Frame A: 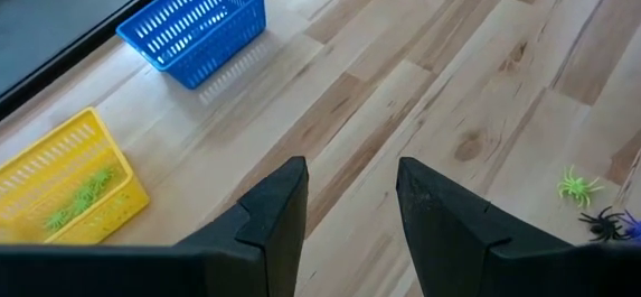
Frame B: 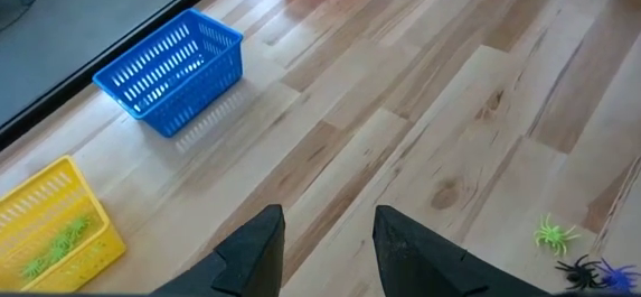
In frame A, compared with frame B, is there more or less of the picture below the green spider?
More
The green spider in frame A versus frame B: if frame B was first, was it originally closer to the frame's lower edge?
Yes
